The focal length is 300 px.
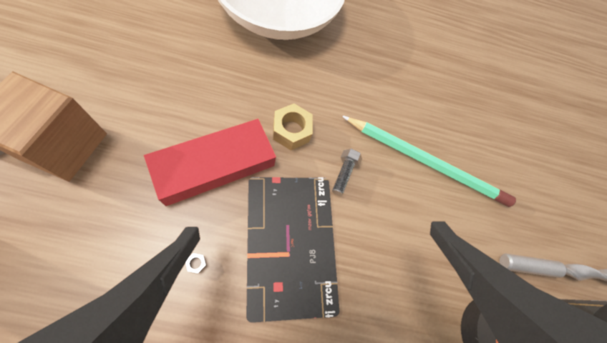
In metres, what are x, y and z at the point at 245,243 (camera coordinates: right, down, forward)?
(-0.035, 0.044, 0.183)

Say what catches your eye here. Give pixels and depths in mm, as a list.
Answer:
- pencil (434, 162): 215 mm
- bolt (344, 174): 199 mm
- nut (191, 259): 171 mm
- block (209, 161): 181 mm
- card (290, 250): 185 mm

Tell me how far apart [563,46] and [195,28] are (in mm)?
343

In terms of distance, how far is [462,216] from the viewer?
212 mm

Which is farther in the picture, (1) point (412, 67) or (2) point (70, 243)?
(1) point (412, 67)

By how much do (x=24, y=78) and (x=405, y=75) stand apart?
248 mm

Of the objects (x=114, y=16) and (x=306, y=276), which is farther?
(x=114, y=16)

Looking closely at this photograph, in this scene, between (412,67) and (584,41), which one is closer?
(412,67)

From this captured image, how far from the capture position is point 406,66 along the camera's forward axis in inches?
9.97

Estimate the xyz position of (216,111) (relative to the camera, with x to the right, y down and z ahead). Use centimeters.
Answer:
(-6.1, -4.2, 21.1)

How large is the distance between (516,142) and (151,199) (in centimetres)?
27.4

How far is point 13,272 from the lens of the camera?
16.0 centimetres

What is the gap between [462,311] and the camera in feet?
0.621

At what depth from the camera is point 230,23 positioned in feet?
0.787

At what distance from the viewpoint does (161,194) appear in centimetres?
17.0

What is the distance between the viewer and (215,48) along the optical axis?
0.229 meters

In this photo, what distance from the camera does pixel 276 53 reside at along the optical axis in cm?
23.7

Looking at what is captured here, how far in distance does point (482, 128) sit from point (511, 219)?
74mm
